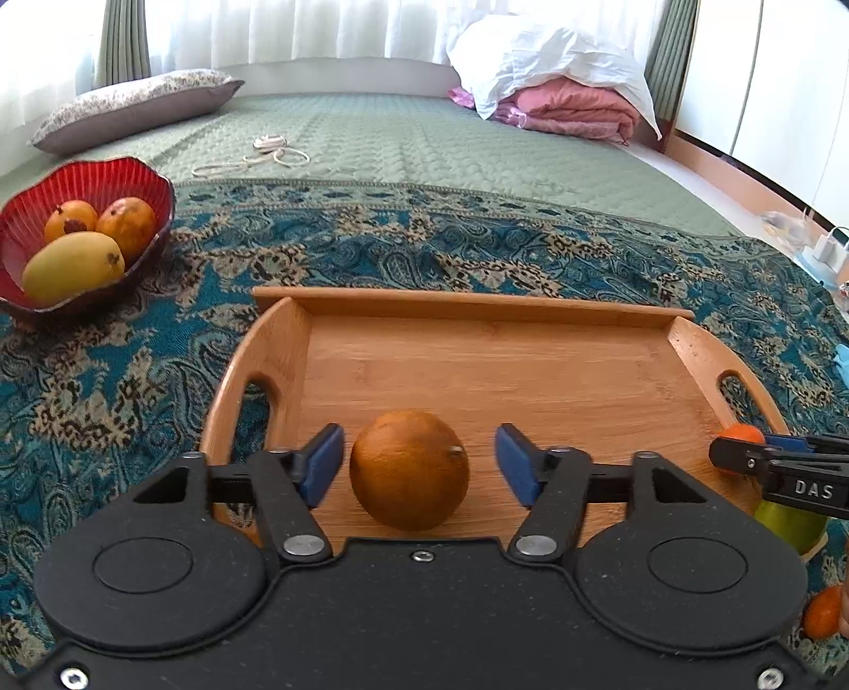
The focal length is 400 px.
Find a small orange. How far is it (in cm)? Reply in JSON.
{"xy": [408, 458], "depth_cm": 13.1}
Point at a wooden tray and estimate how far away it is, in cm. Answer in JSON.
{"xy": [605, 379], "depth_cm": 25.4}
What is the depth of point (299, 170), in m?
0.499
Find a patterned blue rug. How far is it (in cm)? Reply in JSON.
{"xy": [98, 403], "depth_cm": 18.6}
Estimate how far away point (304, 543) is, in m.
0.060
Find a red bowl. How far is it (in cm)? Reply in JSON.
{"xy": [98, 183], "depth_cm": 29.5}
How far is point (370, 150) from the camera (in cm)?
64.5
